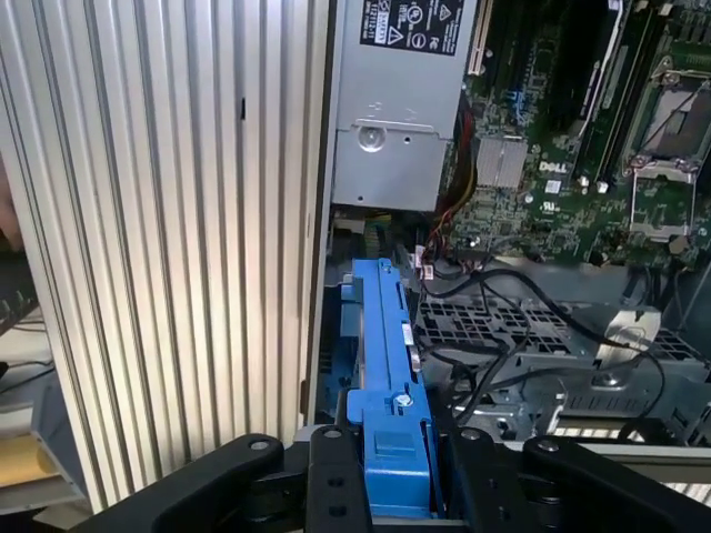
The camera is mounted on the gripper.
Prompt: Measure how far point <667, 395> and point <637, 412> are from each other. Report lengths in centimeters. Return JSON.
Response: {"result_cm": 3.2}

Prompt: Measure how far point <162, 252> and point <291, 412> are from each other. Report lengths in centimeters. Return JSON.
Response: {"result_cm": 25.5}

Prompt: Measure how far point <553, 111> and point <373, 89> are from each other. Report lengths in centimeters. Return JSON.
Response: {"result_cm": 19.6}

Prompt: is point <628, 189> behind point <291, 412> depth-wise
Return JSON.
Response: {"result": false}

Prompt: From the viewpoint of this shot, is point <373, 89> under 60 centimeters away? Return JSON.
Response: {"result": true}

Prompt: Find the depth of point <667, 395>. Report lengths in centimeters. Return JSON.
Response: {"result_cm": 42.4}

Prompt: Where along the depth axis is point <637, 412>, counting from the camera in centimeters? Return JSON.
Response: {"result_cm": 43.4}

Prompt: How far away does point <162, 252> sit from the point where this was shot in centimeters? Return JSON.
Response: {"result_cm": 46.8}

